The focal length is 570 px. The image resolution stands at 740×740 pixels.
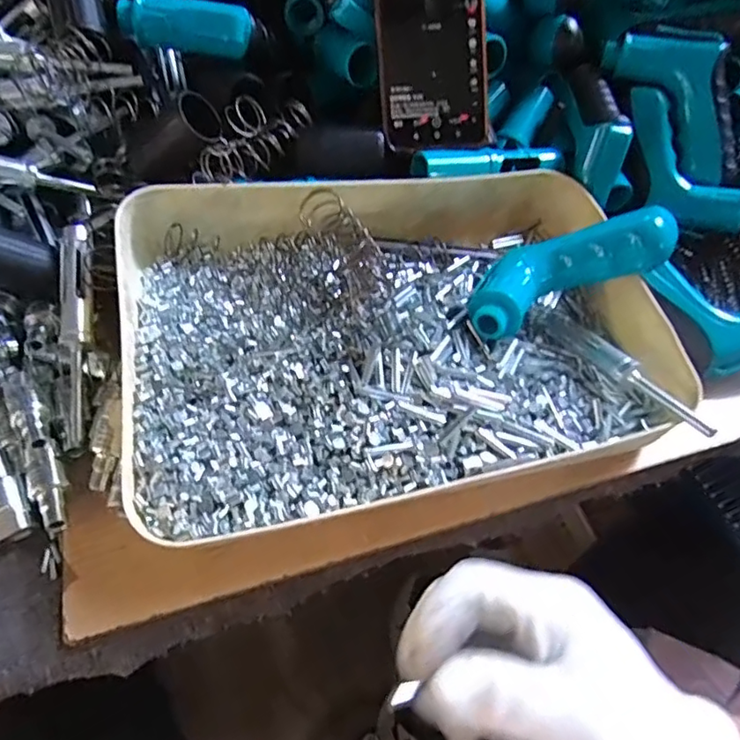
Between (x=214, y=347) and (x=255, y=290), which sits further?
(x=255, y=290)

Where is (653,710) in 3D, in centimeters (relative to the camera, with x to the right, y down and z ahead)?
(10.7, 12.8, 21.6)

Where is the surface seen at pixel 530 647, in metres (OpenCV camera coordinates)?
(0.063, 0.110, 0.226)

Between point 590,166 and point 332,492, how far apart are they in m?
0.313

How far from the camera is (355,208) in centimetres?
39.4

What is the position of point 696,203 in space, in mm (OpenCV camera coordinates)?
(249, -127, 437)

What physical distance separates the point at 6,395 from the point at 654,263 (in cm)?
39.7

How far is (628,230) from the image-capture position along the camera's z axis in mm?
342

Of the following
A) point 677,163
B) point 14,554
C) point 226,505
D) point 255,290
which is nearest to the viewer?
point 226,505

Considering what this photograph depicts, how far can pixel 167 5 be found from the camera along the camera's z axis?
0.363 meters

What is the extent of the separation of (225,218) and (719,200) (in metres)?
0.362

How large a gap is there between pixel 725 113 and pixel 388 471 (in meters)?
0.382

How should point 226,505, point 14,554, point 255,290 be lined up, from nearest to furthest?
point 226,505 → point 14,554 → point 255,290

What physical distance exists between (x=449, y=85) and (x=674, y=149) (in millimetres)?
192

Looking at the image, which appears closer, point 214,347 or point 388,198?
point 214,347

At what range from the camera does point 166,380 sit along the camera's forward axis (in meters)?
0.314

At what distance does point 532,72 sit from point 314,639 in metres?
0.740

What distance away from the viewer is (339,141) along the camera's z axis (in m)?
0.401

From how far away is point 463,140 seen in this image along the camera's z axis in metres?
0.412

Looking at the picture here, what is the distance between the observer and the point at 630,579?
676 mm

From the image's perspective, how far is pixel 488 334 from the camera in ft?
1.124

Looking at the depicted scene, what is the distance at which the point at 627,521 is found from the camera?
0.672m
